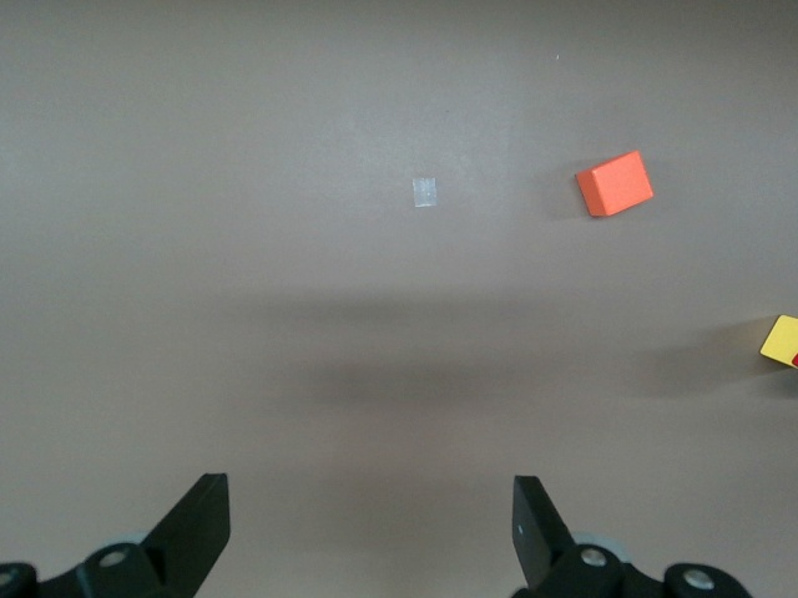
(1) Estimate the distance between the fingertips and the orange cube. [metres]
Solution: roughly 0.42 metres
